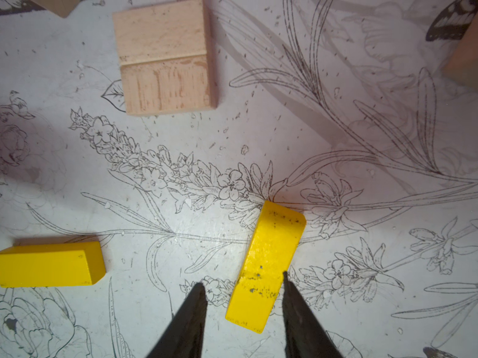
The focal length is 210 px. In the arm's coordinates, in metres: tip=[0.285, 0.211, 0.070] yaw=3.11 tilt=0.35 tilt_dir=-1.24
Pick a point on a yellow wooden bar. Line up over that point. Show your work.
Yellow wooden bar: at (281, 223)
Going straight down, the gripper lands at: (254, 246)
Error right in the picture ≈ 0.018 m
Error up in the picture ≈ 0.017 m
Picture right, in the arm's axes = (cos(yaw), sin(yaw)) = (cos(3.11), sin(3.11)) = (-1.000, 0.032)
Picture up, in the arm's axes = (-sin(yaw), cos(yaw)) = (-0.032, -1.000)
Move = error right × picture right + error up × picture up = 0.018 × (-1.000, 0.032) + 0.017 × (-0.032, -1.000) = (-0.019, -0.016) m
New position = tip + move = (0.285, 0.211) + (-0.019, -0.016) = (0.266, 0.195) m
Length of the move = √((-0.019)² + (-0.016)²) = 0.025 m
Lined up to begin with (within 0.02 m)? 0.025 ≥ 0.02, so no
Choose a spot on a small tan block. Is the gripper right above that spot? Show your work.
Small tan block: at (164, 86)
Going straight down, the gripper lands at: (254, 246)
Error right in the picture ≈ -0.060 m
Error up in the picture ≈ 0.099 m
Picture right, in the arm's axes = (cos(yaw), sin(yaw)) = (cos(3.11), sin(3.11)) = (-1.000, 0.032)
Picture up, in the arm's axes = (-sin(yaw), cos(yaw)) = (-0.032, -1.000)
Move = error right × picture right + error up × picture up = -0.060 × (-1.000, 0.032) + 0.099 × (-0.032, -1.000) = (0.057, -0.101) m
New position = tip + move = (0.285, 0.211) + (0.057, -0.101) = (0.342, 0.110) m
Length of the move = √(0.057² + (-0.101)²) = 0.116 m
Lined up (within 0.02 m)? 0.116 ≥ 0.02, so no
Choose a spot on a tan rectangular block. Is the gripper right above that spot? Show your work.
Tan rectangular block: at (164, 31)
Going straight down, the gripper lands at: (254, 246)
Error right in the picture ≈ -0.057 m
Error up in the picture ≈ 0.129 m
Picture right, in the arm's axes = (cos(yaw), sin(yaw)) = (cos(3.11), sin(3.11)) = (-1.000, 0.032)
Picture up, in the arm's axes = (-sin(yaw), cos(yaw)) = (-0.032, -1.000)
Move = error right × picture right + error up × picture up = -0.057 × (-1.000, 0.032) + 0.129 × (-0.032, -1.000) = (0.053, -0.131) m
New position = tip + move = (0.285, 0.211) + (0.053, -0.131) = (0.338, 0.080) m
Length of the move = √(0.053² + (-0.131)²) = 0.141 m
Lined up (within 0.02 m)? 0.141 ≥ 0.02, so no
